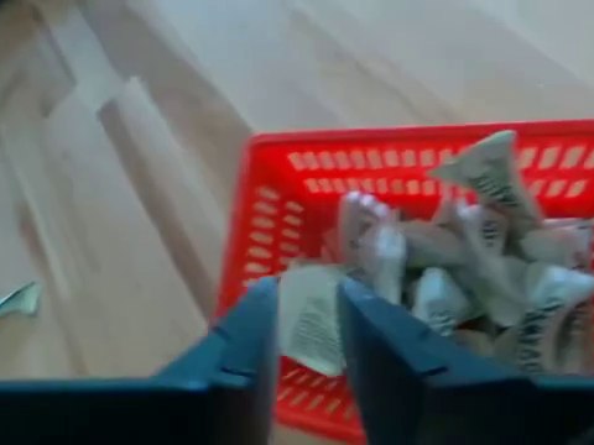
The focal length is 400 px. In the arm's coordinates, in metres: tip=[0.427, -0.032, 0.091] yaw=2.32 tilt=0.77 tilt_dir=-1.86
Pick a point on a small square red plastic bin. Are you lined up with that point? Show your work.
Small square red plastic bin: pixel (590, 161)
Spot straight below the gripper: (386, 314)
Gap right in the image: about 0.082 m
Gap up in the image: about 0.047 m
Image right, in the arm's axes = (cos(yaw), sin(yaw)) = (cos(2.32), sin(2.32)) = (-0.681, 0.732)
Image up, in the arm's axes = (-sin(yaw), cos(yaw)) = (-0.732, -0.681)
Move = gap right * image right + gap up * image up = 0.082 * (-0.681, 0.732) + 0.047 * (-0.732, -0.681) = (-0.090, 0.028) m
Target = tip + move = (0.427, -0.032) + (-0.090, 0.028) = (0.337, -0.004) m
Length of the move = sqrt((-0.090)^2 + 0.028^2) = 0.094 m
Lined up (within 0.02 m)? 0.094 >= 0.02, so no
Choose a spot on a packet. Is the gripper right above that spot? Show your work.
Packet: pixel (483, 171)
Spot straight below the gripper: (386, 314)
Gap right in the image: about 0.047 m
Gap up in the image: about 0.046 m
Image right, in the arm's axes = (cos(yaw), sin(yaw)) = (cos(2.32), sin(2.32)) = (-0.681, 0.732)
Image up, in the arm's axes = (-sin(yaw), cos(yaw)) = (-0.732, -0.681)
Move = gap right * image right + gap up * image up = 0.047 * (-0.681, 0.732) + 0.046 * (-0.732, -0.681) = (-0.066, 0.003) m
Target = tip + move = (0.427, -0.032) + (-0.066, 0.003) = (0.361, -0.029) m
Length of the move = sqrt((-0.066)^2 + 0.003^2) = 0.066 m
Lined up (within 0.02 m)? 0.066 >= 0.02, so no
